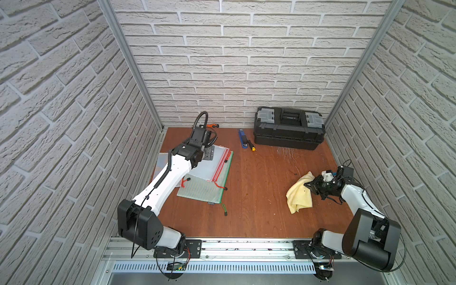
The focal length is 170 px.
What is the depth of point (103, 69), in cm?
71.3
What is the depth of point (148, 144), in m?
1.114
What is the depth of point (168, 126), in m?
1.246
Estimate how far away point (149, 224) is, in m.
0.401
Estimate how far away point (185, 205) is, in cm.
87.8
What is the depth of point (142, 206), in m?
0.420
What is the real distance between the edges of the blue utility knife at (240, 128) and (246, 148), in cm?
14.4
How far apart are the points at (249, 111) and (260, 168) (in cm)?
39.8
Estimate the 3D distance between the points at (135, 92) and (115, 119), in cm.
24.8
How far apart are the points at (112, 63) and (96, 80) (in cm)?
14.6
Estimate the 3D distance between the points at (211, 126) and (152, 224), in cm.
88.4
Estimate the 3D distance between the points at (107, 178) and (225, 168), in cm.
56.6
